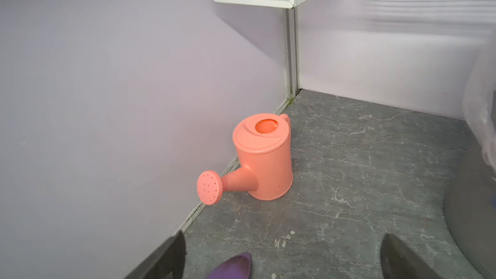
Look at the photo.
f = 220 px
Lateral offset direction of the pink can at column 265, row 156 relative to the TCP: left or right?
left
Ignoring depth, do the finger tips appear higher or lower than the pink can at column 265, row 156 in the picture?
lower
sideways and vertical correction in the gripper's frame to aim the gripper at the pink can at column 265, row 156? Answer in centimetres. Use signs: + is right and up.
-1, -10
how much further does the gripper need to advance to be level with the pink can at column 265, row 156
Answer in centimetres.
22
